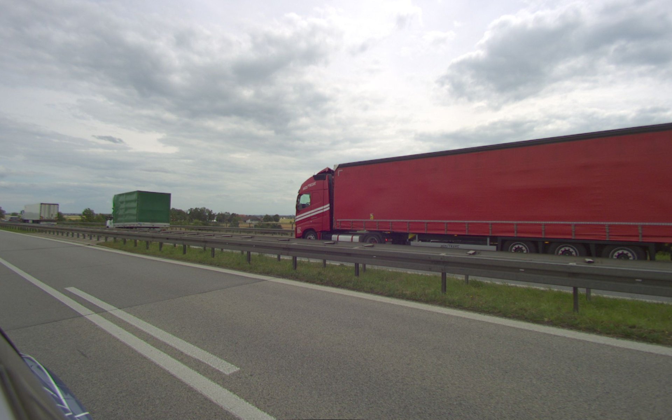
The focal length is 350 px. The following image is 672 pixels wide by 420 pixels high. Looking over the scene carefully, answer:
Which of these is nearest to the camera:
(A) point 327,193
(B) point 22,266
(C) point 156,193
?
(B) point 22,266

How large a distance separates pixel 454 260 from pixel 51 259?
41.8ft

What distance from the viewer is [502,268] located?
212 inches

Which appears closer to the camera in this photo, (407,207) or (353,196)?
(407,207)

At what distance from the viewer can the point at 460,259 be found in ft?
19.1

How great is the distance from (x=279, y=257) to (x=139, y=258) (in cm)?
458

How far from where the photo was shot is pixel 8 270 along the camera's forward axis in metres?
9.42

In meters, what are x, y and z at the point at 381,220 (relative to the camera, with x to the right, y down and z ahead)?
(2.14, 0.47, 14.75)

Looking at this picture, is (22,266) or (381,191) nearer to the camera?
(22,266)

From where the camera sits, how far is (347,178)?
1621cm

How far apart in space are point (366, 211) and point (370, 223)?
1.71 metres

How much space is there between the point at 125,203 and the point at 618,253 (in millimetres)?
26889

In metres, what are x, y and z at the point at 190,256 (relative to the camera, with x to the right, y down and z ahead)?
(-4.68, 1.54, 11.69)

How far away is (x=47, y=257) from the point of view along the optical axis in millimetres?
12427

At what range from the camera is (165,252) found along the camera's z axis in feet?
41.9

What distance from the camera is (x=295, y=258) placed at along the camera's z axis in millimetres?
11673

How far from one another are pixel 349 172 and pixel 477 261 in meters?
11.0

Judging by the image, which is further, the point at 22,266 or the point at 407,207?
the point at 407,207

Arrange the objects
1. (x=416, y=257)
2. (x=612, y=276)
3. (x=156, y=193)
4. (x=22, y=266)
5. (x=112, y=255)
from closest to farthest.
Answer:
(x=612, y=276) < (x=416, y=257) < (x=22, y=266) < (x=112, y=255) < (x=156, y=193)

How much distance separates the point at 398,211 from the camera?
14.2 meters

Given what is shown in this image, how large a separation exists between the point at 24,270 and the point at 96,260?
1.91 m

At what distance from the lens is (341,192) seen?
16365mm

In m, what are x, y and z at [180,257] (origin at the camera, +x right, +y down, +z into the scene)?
(-4.94, 1.57, 11.50)
